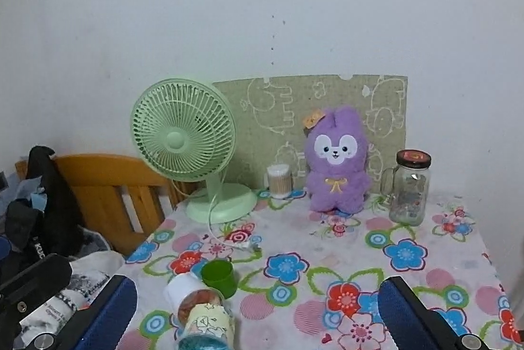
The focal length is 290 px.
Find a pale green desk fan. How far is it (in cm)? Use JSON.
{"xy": [183, 123], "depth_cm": 51.1}
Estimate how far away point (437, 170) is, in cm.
61.5
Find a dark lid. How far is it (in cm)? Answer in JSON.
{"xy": [408, 158], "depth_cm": 50.1}
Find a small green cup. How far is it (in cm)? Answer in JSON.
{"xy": [217, 274], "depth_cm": 45.0}
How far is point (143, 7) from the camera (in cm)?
62.1
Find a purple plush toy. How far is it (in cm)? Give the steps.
Location: (336, 143)
Opposite edges: (335, 108), (339, 210)
Apparent size = √((339 − 335)² + (210 − 108)²) = 102 px
Actual size ≈ 22.3 cm
Depth = focal length × actual size ÷ apparent size = 290 × 22.3 ÷ 102 = 63.4 cm
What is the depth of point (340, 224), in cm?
58.7
